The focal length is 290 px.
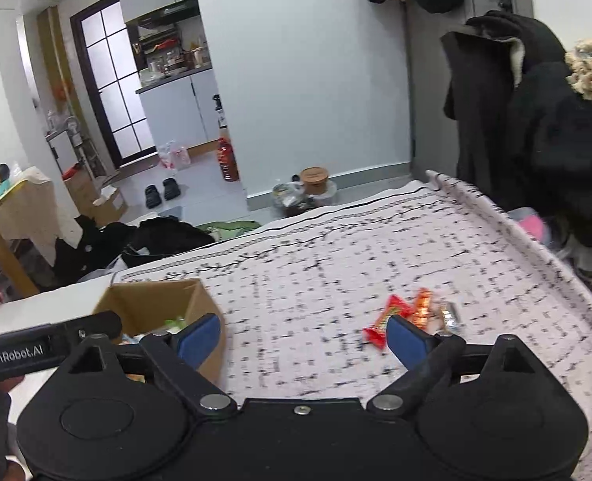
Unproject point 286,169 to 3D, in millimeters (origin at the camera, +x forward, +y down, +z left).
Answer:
(1425, -348, 46)

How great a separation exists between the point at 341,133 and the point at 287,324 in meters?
1.193

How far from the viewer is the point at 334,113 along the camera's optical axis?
1284 millimetres

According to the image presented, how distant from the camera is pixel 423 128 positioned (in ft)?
4.104

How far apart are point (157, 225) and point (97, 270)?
1.323ft

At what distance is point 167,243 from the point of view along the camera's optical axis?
3.500 ft

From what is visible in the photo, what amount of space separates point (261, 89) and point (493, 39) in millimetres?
1025

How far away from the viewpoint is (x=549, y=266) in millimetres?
264

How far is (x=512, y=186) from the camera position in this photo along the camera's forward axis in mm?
365

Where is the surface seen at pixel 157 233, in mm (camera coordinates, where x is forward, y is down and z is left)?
(1081, -29, 550)

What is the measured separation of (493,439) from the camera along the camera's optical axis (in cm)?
3.6

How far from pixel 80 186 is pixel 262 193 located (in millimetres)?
1249

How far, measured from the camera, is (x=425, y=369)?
2.64 inches

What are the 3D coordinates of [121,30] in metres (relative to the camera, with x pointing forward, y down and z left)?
(1.911, -2.033, 1.705)

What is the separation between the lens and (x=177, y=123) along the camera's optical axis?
2.207 meters

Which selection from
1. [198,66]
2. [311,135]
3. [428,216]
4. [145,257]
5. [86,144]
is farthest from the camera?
[86,144]

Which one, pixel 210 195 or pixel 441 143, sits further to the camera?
pixel 210 195

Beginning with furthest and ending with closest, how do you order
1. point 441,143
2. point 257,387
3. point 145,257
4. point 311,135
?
point 311,135, point 441,143, point 145,257, point 257,387

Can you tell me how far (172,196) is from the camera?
1.784m

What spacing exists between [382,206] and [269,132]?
0.958 m

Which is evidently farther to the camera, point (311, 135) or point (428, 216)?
point (311, 135)

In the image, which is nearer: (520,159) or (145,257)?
(520,159)

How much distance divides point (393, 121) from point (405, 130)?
0.089 metres
